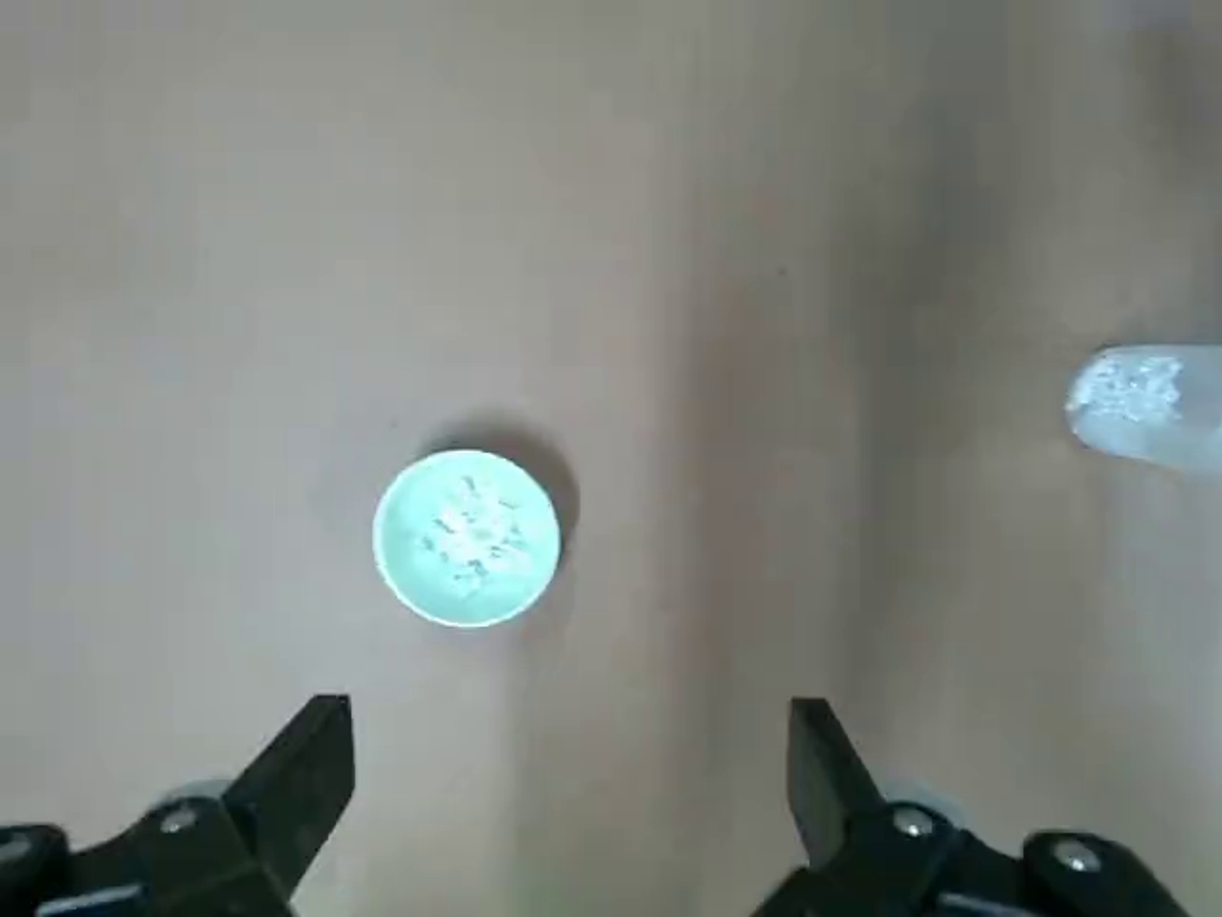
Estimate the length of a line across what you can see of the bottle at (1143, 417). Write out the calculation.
Physical size: about 8.8 cm
Endpoints: (1143, 346), (1143, 459)
Size in pixels = 459 - 346 = 113 px
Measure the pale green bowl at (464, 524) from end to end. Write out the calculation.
Physical size: about 13.9 cm
Endpoints: (373, 539), (560, 539)
Size in pixels = 560 - 373 = 187 px
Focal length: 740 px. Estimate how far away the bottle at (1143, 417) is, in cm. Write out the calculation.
Distance from the camera = focal length * physical size / size in pixels = 740 * 8.8 / 113 = 57.6 cm
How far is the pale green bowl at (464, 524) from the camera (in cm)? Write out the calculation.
Distance from the camera = focal length * physical size / size in pixels = 740 * 13.9 / 187 = 55.0 cm
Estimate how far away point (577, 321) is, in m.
0.58
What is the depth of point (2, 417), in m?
0.56
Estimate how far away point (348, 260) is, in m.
0.56
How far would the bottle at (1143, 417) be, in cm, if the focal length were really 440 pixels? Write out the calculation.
Distance from the camera = focal length * physical size / size in pixels = 440 * 8.8 / 113 = 34.3 cm
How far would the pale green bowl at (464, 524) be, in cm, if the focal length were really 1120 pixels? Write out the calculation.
Distance from the camera = focal length * physical size / size in pixels = 1120 * 13.9 / 187 = 83.3 cm
